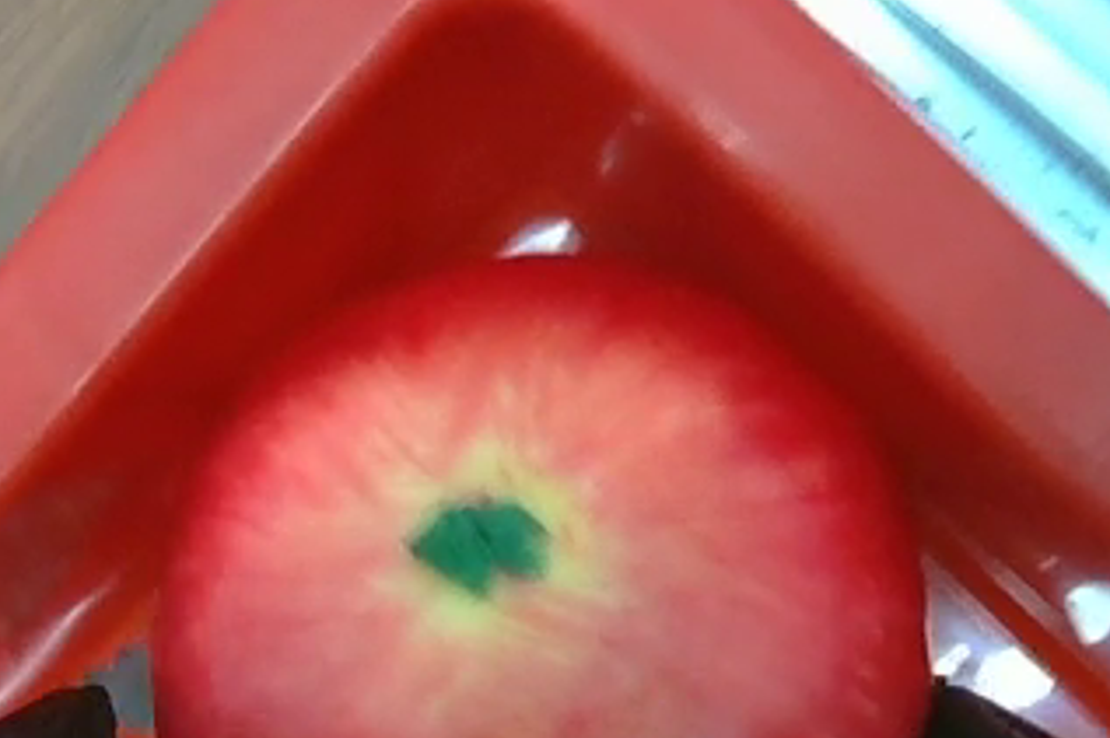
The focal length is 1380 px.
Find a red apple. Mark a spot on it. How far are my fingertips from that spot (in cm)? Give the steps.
Where the fingertips would meet: at (505, 719), depth ≈ 14.9 cm
Red apple: at (540, 638), depth ≈ 11.1 cm
Ahead = object depth − fingertip depth = 11.1 − 14.9 = -3.8 cm
Right of the fingertips ≈ 0.3 cm
Down from the fingertips ≈ -1.1 cm
Distance = √(ahead² + right² + down²) = √((-3.8)² + 0.3² + (-1.1)²) = 4.0 cm
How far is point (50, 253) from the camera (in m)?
0.111
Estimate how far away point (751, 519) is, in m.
0.113
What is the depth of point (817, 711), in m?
0.113
